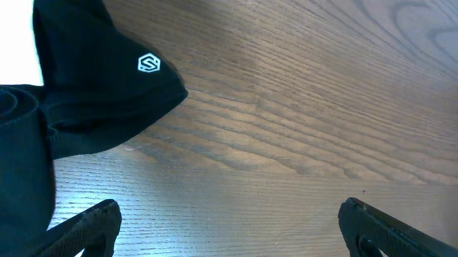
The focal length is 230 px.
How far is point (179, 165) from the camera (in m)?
0.217
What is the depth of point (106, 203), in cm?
8.5
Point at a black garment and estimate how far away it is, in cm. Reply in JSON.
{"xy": [102, 99], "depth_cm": 17.4}
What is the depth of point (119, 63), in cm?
18.0
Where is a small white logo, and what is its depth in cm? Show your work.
Position in the image: (148, 61)
Edges: (138, 63), (159, 63)
Apparent size = 159 - 138 = 21 px
Physical size ≈ 1.7 cm
Distance = focal length * physical size / apparent size = 230 * 1.7 / 21 = 18.6 cm
